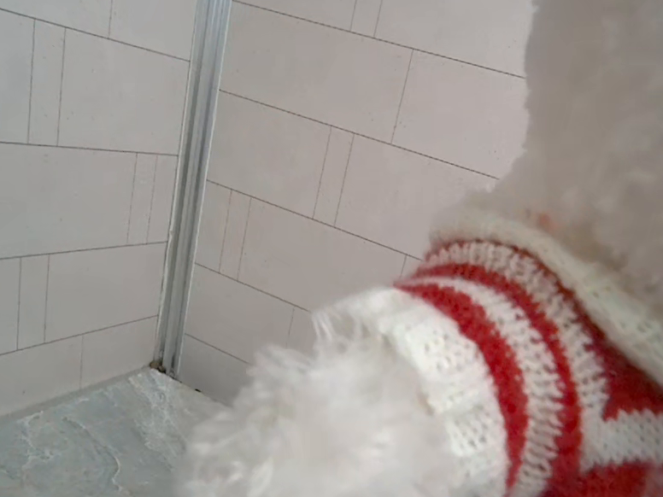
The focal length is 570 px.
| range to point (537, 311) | 3.9 inches. |
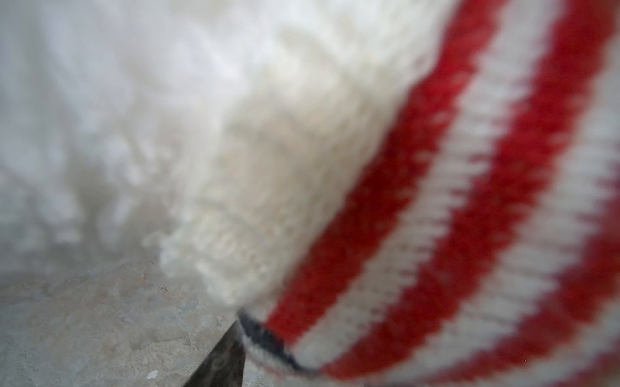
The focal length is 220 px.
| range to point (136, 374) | 8.1 inches. |
